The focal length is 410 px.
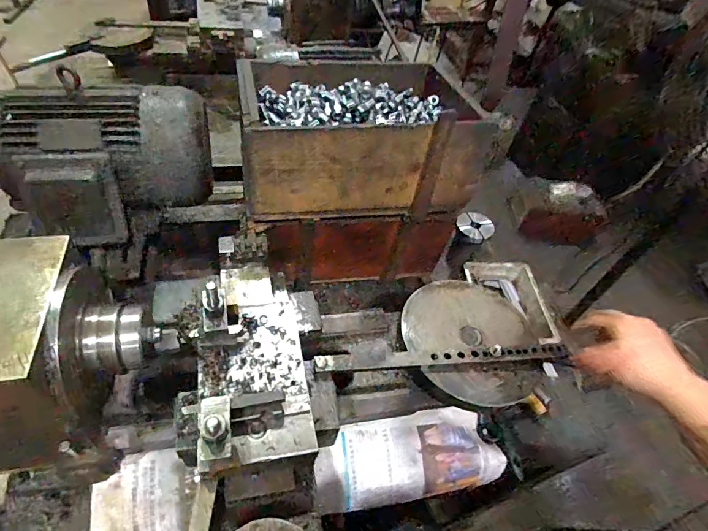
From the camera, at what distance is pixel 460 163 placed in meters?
0.620

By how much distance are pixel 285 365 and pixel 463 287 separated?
313 mm

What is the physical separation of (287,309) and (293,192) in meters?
0.188

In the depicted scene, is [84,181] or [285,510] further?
[84,181]

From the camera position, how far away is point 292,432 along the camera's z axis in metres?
0.395

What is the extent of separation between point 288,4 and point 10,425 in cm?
115.0

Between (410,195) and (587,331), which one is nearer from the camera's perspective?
(587,331)

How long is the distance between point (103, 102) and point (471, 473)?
0.747 m

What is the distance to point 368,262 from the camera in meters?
0.749

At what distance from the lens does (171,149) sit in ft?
2.008

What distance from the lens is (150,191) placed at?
604 millimetres

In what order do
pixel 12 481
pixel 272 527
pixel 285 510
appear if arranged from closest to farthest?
1. pixel 272 527
2. pixel 285 510
3. pixel 12 481

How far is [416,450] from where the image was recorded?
0.572 metres

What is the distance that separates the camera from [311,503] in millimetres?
406

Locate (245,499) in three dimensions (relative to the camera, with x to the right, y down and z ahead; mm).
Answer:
(-106, 226, 386)

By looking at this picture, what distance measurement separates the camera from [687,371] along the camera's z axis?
450 millimetres

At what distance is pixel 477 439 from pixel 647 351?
251 millimetres

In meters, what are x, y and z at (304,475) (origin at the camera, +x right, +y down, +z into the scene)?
(-0.052, 0.213, 0.411)

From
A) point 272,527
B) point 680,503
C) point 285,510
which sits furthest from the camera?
point 680,503

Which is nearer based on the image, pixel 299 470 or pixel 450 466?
pixel 299 470

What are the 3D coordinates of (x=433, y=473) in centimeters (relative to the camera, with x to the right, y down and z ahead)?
(10.6, 28.2, 56.8)

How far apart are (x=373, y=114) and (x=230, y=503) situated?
533mm

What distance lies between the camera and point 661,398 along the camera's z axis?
0.442m
